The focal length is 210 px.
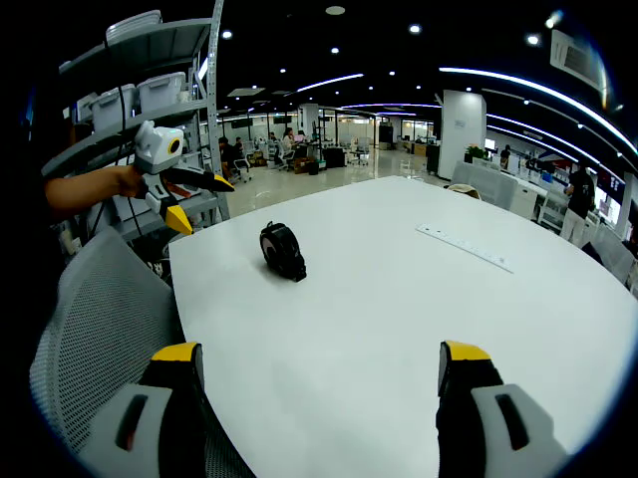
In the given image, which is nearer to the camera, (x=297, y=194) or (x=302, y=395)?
(x=302, y=395)

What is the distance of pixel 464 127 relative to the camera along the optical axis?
3.702 meters

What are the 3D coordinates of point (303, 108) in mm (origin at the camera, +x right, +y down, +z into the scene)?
(-600, -4343, 5535)

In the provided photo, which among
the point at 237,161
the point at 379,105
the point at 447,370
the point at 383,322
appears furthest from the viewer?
the point at 379,105

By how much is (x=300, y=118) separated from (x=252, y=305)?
6760 mm

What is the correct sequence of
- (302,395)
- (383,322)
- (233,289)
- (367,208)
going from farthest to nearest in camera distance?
(367,208) > (233,289) > (383,322) > (302,395)

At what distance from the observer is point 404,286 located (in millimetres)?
351

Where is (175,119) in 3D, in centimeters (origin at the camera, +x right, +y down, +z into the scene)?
(-96.9, -84.8, 94.6)

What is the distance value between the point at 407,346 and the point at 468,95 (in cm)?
602.4

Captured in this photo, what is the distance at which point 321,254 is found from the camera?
1.467 ft

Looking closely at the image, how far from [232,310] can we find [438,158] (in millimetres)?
5839

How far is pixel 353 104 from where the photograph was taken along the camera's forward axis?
5545 mm

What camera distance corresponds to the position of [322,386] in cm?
20.5

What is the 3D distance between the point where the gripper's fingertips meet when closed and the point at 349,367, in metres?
0.135

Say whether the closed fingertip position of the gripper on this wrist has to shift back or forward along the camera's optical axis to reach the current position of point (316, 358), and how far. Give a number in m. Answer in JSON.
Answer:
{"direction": "forward", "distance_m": 0.113}

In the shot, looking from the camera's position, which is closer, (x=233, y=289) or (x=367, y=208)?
(x=233, y=289)

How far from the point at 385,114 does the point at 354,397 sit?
7.062 m

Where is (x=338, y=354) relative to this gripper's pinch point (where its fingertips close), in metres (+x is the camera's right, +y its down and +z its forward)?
(0.016, 0.074, 0.119)

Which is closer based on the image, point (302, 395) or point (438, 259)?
point (302, 395)

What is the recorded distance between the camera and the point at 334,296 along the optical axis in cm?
33.9

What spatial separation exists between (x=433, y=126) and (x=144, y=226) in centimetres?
709.1

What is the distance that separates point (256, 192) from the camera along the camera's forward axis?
12.057 ft

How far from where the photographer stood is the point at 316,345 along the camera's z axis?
0.847 ft

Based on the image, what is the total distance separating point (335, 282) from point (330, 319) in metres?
0.085

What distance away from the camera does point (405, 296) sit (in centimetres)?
33.0

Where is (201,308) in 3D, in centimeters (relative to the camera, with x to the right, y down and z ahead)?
(-20.8, 10.5, 31.0)

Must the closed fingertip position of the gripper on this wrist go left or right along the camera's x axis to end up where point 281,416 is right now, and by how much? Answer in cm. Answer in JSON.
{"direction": "left", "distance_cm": 4.8}
